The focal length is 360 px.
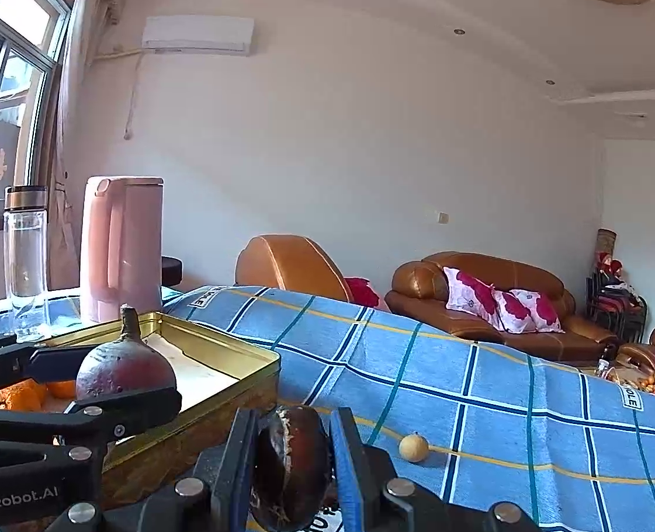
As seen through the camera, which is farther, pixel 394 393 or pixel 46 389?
pixel 394 393

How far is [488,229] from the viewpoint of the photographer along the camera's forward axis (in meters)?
3.026

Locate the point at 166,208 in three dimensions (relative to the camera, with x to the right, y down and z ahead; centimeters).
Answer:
(-111.7, -44.2, 234.7)

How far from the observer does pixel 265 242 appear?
1576 millimetres

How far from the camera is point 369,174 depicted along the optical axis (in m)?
2.692

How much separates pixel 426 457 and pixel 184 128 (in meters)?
2.568

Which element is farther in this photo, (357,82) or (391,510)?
(357,82)

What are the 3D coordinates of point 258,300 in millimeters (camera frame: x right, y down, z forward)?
(-98, 49, 504)

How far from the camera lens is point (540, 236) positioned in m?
3.193

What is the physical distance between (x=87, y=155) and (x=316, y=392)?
263.5 cm

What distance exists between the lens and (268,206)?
2538mm

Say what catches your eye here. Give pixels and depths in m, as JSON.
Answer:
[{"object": "dark fruit", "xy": [293, 470], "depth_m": 0.089}, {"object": "blue checked cloth", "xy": [550, 449], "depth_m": 0.267}]

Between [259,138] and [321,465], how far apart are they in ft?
8.493

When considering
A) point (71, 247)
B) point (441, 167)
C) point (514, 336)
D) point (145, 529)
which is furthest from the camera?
point (441, 167)

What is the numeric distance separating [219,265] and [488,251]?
7.555ft

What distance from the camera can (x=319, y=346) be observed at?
1.398 feet

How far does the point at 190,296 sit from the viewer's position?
0.547 metres

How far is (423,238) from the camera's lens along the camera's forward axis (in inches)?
113.42
